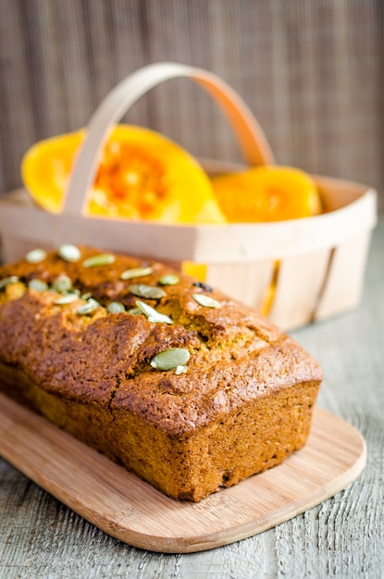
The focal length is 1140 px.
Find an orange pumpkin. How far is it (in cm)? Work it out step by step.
Position in the image: (125, 178)
Edge pixels: (23, 162), (212, 191)
Size in the image = √((212 − 23)² + (191 − 162)²) = 191 px
Physical size ≈ 15.2 cm
Distance = focal length × physical size / size in the image = 1140 × 15.2 / 191 = 90.7 cm
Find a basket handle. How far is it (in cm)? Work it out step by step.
Position in the image: (131, 95)
Edge pixels: (81, 145), (242, 101)
Size in the image = √((242 − 81)² + (145 − 101)²) = 167 px
Physical size ≈ 12.8 cm
Distance = focal length × physical size / size in the image = 1140 × 12.8 / 167 = 87.4 cm
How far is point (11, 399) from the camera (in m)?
0.772
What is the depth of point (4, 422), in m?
0.739
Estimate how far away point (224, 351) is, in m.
0.680
